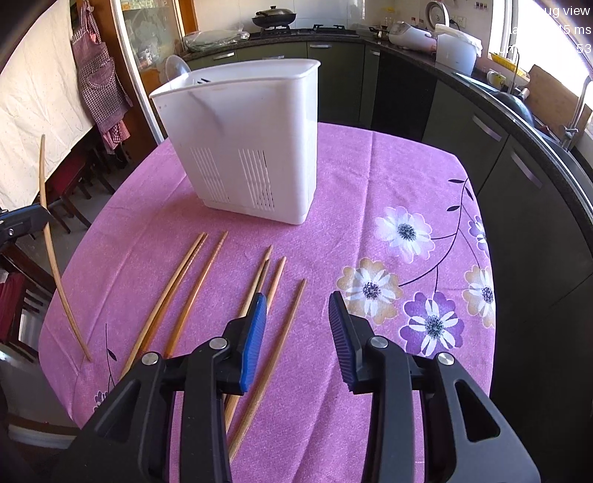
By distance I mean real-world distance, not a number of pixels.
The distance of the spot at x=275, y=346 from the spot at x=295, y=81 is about 19.4 centimeters.
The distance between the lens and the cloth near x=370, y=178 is 27.9 centimeters.
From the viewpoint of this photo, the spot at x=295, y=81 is 11.3 centimeters away.
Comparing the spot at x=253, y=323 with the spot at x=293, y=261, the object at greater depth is the spot at x=293, y=261.
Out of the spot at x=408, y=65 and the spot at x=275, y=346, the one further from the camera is the spot at x=408, y=65.
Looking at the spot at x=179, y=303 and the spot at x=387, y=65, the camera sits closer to the spot at x=179, y=303.
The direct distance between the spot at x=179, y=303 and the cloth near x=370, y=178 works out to 27.0 centimeters.
